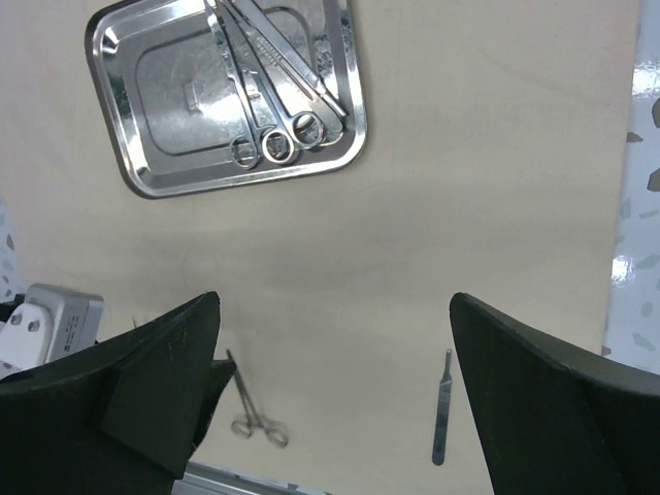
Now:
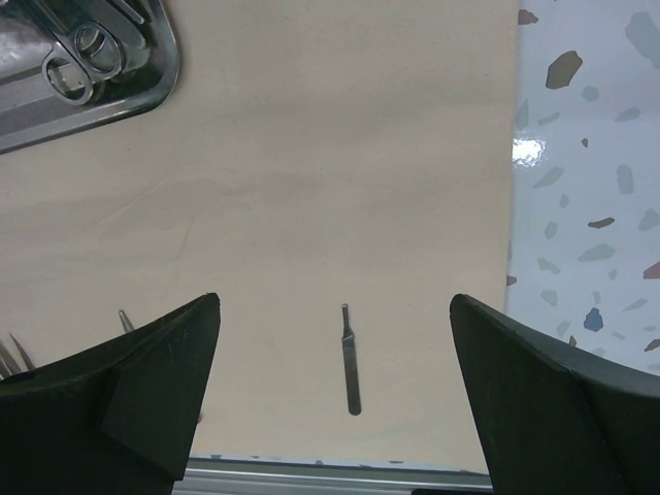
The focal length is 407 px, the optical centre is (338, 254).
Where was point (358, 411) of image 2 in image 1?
[440, 462]
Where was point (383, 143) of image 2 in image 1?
[505, 218]
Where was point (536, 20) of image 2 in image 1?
[641, 140]
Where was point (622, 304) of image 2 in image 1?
out of view
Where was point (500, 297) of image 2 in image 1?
hidden
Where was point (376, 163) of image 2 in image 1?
[498, 232]
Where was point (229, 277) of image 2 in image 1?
[355, 311]
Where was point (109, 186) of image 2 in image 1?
[282, 223]
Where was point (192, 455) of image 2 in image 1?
[271, 480]
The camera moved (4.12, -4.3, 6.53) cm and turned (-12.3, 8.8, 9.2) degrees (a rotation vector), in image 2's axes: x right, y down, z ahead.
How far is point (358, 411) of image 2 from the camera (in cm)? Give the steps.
In image 1: (440, 462)
Lens distortion: small
With the camera's turn undone = (440, 462) rotated by (12.3, -8.8, -9.2) degrees = (392, 345)
Disparity in y = 345 - 411 = -66 px
Pixels from centre = 345 - 254 = 91 px
Depth = (focal length · move down - pixels from centre · move ahead) / disparity = (407 · (-4.3) - 91 · 6.53) / (-66) = (-1750.1 - 594.23) / (-66) = -2344.33 / (-66) = 35.5 cm
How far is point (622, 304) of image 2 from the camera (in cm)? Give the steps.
In image 1: out of view, so can't triangulate
Estimated depth ≈ 27.3 cm
